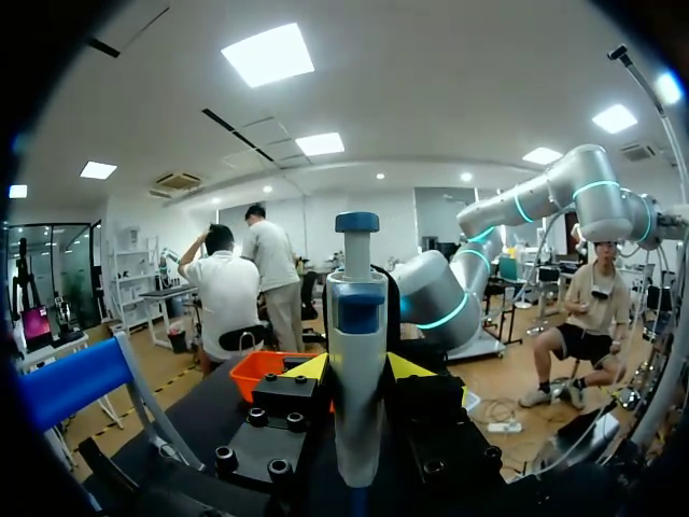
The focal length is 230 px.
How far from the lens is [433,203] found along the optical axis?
5.19 metres

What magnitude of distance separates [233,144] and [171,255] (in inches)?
63.72

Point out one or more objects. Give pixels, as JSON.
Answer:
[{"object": "plunger", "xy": [356, 223]}]

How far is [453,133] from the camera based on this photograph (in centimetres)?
252.5

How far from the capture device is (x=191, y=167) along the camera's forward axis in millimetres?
2647

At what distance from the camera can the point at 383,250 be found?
528.2cm

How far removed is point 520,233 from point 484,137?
3360 mm

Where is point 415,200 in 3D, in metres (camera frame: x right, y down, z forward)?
(1.426, -1.628, 5.178)

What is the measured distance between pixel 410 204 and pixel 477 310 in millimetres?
5230

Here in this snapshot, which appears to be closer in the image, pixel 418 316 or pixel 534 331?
pixel 418 316

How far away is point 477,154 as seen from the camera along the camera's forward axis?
3164mm

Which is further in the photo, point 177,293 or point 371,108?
point 177,293

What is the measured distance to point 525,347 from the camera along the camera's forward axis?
1.93 metres

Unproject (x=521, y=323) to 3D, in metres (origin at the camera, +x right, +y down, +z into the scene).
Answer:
(2.374, 0.781, 2.574)

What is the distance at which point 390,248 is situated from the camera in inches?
207.83

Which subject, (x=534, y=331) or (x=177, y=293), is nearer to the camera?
(x=534, y=331)

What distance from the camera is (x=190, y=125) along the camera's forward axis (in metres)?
1.60

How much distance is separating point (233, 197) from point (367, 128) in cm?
368.4
